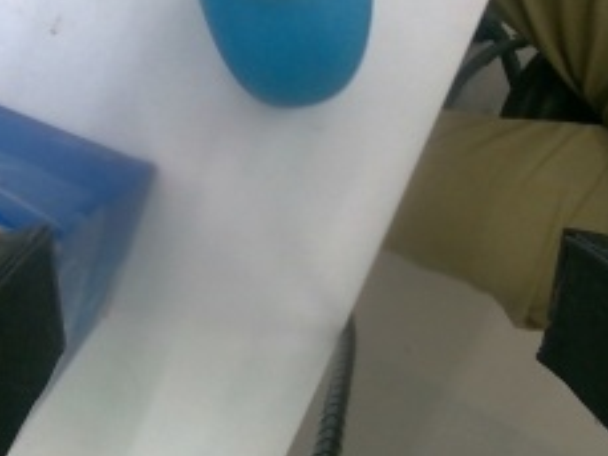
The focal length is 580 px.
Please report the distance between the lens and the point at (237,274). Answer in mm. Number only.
353
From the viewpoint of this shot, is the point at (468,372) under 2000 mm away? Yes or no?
Yes
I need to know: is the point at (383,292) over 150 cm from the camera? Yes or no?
No
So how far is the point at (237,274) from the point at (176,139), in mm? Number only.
90
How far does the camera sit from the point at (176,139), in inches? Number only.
13.0
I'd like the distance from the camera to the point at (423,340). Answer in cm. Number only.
108.5
